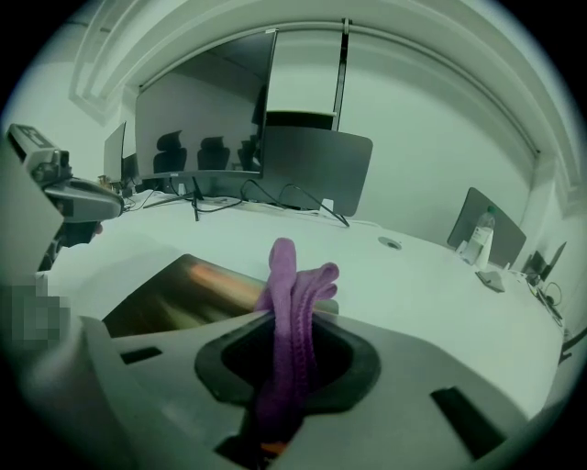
[request] Can you see whether the spot at pixel (232, 334) or the spot at pixel (304, 186) is farther from the camera? Reply in plain English.
[reply] I think the spot at pixel (304, 186).
[request] How far does the spot at pixel (294, 284) lie from the point of view of this shot in centimeters? Reply in plain English.
[reply] The depth is 11.1cm.
[request] what is distance between the spot at pixel (258, 294) and the spot at pixel (232, 334)
Answer in centimeters. Reply in plain English.
[reply] It comes to 8.9cm.
[request] How much more depth does the spot at pixel (249, 157) have than the spot at pixel (258, 294) in centimeters? Reply in plain English.
[reply] About 11.6cm further away.
[request] Depth reading at the spot at pixel (232, 230) in centimeters? Reply in plain English.
[reply] Approximately 28.5cm.
